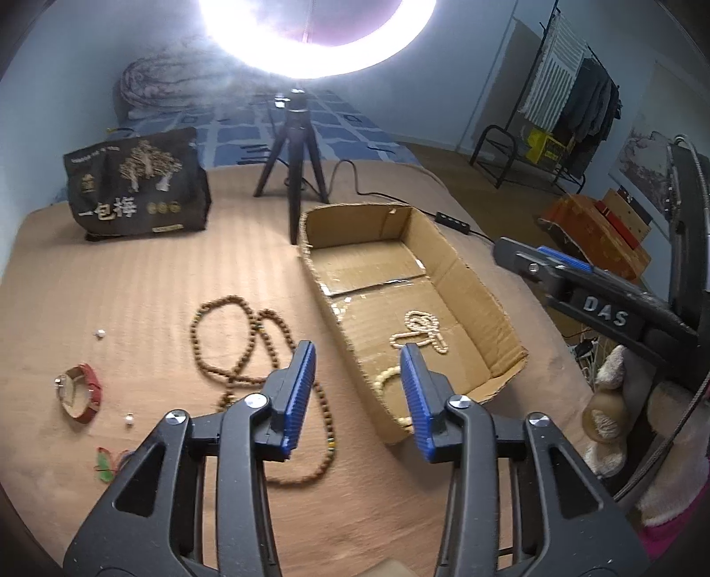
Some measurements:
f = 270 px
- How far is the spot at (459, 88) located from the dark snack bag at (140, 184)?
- 2003 mm
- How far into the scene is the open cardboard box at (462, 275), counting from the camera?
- 316 mm
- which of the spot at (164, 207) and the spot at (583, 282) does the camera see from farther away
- the spot at (164, 207)
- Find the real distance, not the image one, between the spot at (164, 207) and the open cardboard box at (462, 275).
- 394 mm
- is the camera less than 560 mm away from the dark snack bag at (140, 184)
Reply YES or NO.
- YES
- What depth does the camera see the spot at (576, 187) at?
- 2148 mm
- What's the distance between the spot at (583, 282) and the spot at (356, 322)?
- 230 mm
